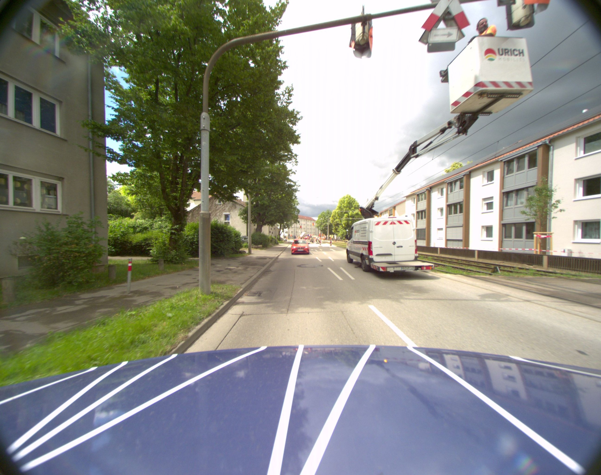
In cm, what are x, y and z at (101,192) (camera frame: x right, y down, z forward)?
(-800, -189, 845)

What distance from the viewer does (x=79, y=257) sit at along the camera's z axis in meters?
5.24

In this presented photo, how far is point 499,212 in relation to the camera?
18595mm

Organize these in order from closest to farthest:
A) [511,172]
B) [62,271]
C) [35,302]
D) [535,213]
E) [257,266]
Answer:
[35,302] < [62,271] < [257,266] < [535,213] < [511,172]

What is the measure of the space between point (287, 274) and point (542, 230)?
1847 cm

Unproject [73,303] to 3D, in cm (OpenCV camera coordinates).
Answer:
(-534, 149, 494)

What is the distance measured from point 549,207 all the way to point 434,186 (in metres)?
16.7

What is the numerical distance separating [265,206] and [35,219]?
74.8ft

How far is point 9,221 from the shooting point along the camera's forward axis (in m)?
6.03

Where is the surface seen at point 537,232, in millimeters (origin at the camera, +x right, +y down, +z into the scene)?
(16743, -553, 15010)

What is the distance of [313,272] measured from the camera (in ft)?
32.8

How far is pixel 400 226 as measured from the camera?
8216mm

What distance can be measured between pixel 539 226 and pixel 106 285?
24.2m

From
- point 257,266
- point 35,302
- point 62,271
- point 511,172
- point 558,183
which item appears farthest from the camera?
point 511,172

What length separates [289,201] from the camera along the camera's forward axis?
31.7 m

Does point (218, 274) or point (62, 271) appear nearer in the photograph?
point (62, 271)

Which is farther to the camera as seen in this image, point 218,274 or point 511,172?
point 511,172

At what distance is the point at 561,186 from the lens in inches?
550

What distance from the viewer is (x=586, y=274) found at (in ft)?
28.0

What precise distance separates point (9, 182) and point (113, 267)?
16.2ft

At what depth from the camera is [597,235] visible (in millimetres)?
12621

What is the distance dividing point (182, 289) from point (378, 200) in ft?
28.6

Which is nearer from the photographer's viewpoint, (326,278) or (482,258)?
(326,278)
